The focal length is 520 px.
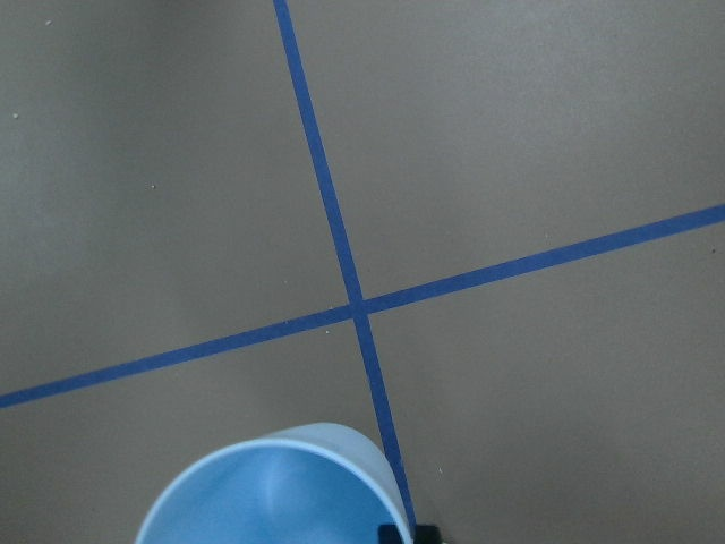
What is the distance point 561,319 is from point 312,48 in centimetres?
25.7

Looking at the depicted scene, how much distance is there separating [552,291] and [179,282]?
10.24 inches

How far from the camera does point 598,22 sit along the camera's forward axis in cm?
33.8

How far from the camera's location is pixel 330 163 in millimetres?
369

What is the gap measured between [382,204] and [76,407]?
0.275m

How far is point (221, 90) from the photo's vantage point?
0.394 meters

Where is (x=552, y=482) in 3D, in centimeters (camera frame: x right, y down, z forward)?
(11.5, 12.8, 31.6)

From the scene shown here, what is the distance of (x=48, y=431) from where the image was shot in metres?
0.397

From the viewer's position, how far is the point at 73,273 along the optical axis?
0.406 meters

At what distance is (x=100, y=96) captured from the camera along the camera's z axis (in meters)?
0.417

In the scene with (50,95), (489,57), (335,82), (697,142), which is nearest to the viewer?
(697,142)

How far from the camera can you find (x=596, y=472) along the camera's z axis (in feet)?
1.021

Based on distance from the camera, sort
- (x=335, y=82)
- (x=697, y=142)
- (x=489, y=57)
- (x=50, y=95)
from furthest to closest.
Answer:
(x=50, y=95) → (x=335, y=82) → (x=489, y=57) → (x=697, y=142)

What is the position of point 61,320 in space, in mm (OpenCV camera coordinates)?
(-233, 39, 404)

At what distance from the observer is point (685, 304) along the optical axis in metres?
0.310

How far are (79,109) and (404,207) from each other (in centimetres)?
27.9

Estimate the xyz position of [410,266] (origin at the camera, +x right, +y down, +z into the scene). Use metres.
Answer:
(0.032, -0.002, 0.348)

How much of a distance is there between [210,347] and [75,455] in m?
0.135

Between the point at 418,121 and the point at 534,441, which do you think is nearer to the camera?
the point at 534,441

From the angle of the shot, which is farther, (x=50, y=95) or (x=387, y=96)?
(x=50, y=95)

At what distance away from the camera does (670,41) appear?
1.074ft

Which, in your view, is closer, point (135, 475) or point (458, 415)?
point (458, 415)

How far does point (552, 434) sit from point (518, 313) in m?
0.076
